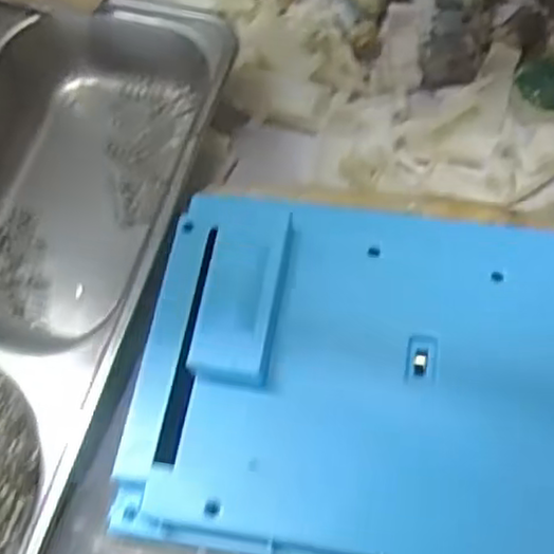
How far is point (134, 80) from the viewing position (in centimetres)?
36.0

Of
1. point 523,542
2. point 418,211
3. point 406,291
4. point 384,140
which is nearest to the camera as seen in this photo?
point 523,542

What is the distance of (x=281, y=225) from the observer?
0.889ft

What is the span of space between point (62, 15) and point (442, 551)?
0.278 meters

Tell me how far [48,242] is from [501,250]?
0.646ft

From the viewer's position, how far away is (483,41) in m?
0.359

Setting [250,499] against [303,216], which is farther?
[303,216]

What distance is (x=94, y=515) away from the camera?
0.261 metres

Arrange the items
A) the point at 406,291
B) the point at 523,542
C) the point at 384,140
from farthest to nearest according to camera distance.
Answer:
the point at 384,140, the point at 406,291, the point at 523,542

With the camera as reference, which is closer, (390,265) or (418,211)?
(390,265)

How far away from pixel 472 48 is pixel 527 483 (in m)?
0.217

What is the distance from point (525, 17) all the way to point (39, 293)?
0.868 ft

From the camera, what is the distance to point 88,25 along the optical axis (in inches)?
13.57

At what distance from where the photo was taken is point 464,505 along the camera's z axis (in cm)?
22.7

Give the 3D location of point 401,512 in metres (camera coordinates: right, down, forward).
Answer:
(0.039, 0.074, 0.228)

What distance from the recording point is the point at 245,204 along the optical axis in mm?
281

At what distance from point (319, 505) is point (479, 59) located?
0.231 meters

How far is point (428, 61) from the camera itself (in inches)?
13.69

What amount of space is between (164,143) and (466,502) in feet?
0.695

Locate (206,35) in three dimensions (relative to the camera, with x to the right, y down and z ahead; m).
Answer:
(-0.030, -0.106, 0.326)

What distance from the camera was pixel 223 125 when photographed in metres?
0.351

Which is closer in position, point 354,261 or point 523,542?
point 523,542

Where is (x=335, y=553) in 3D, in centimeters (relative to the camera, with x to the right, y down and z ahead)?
(1.8, 8.6, 22.8)
